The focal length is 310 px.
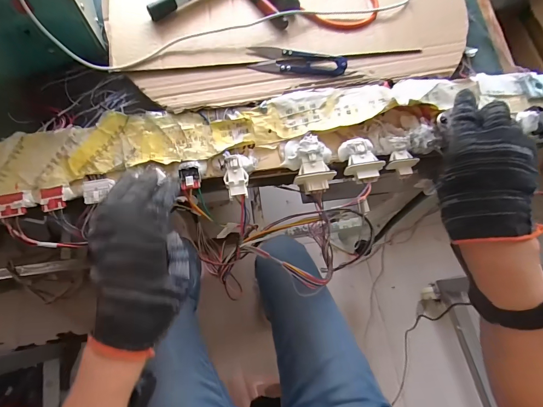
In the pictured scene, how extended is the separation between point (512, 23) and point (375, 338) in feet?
3.666

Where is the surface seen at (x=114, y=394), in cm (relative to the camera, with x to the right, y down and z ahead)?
(-13.8, 16.6, 25.7)

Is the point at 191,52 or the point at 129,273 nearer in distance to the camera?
the point at 129,273

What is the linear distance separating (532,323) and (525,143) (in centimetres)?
16.0

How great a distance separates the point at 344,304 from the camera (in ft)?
3.662

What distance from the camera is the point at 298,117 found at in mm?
362

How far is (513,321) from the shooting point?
305mm

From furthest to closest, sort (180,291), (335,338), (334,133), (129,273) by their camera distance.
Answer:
(335,338) → (334,133) → (180,291) → (129,273)

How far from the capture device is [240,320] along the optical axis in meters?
1.081

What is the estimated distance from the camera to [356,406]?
47.9 cm

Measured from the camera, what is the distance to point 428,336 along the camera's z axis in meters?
1.040

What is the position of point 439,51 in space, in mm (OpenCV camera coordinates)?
(211, -193, 416)

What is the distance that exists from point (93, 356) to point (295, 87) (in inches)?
13.70

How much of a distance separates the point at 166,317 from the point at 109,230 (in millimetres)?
96

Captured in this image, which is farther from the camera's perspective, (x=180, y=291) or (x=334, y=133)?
(x=334, y=133)

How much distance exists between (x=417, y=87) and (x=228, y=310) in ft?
3.052

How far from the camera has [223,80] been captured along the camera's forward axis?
1.226 ft

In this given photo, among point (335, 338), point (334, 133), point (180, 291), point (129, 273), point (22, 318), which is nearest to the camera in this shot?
point (129, 273)

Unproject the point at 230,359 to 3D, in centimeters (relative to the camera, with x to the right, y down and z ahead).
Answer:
(-13.3, 48.9, 96.1)

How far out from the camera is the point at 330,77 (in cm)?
38.6

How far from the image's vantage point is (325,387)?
49.2 cm

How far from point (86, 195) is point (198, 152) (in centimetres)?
13.0

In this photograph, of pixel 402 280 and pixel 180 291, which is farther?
pixel 402 280
